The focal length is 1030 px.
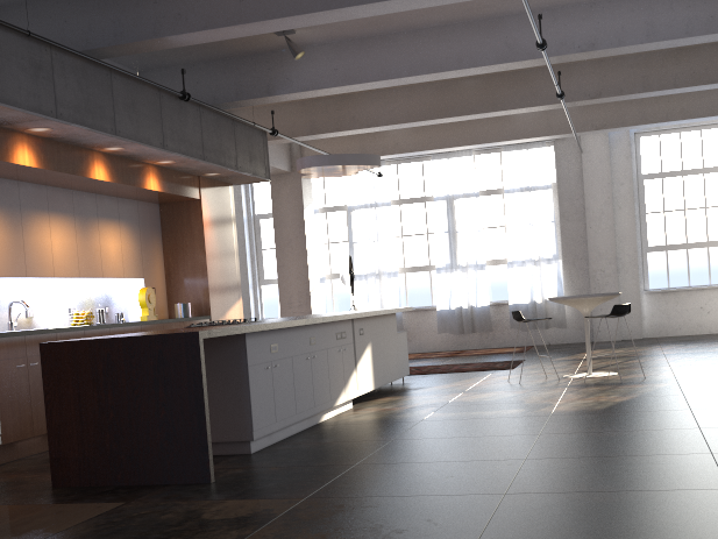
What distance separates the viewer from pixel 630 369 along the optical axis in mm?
12505

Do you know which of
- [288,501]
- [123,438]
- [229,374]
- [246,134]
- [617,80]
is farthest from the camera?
[617,80]

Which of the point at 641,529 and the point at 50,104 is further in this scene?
the point at 50,104

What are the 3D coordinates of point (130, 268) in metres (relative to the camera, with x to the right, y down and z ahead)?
(-2.58, -0.01, 11.61)

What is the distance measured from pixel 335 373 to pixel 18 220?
328 centimetres

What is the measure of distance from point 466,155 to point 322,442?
12.6 m

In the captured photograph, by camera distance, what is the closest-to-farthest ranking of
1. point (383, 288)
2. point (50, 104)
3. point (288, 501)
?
point (288, 501)
point (50, 104)
point (383, 288)

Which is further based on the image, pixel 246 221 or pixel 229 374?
pixel 246 221

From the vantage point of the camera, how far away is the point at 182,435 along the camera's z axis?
21.1 ft

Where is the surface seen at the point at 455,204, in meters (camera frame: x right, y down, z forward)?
(1.84, -1.23, 19.91)

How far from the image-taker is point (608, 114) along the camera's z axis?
54.2 feet

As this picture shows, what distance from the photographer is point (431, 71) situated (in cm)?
1139

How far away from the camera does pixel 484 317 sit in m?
19.5

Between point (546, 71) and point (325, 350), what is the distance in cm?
625

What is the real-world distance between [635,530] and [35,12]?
23.9 feet

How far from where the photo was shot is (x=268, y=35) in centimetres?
1118

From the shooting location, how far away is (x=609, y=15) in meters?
10.9

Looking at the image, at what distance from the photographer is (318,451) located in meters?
7.47

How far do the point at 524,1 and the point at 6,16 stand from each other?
462cm

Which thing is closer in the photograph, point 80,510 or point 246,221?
point 80,510

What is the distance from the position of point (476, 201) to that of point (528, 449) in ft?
43.4

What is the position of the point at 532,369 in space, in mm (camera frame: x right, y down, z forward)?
(2293, 1329, 13651)

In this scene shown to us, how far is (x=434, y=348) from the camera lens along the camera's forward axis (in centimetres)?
1995
